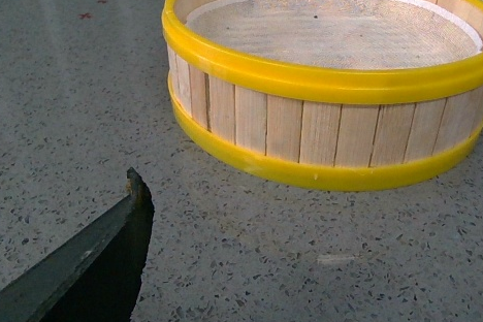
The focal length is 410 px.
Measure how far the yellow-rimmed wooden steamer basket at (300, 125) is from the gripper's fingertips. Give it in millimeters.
Approximately 94 mm.

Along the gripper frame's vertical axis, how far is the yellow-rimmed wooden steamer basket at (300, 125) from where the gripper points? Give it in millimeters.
31 mm down.

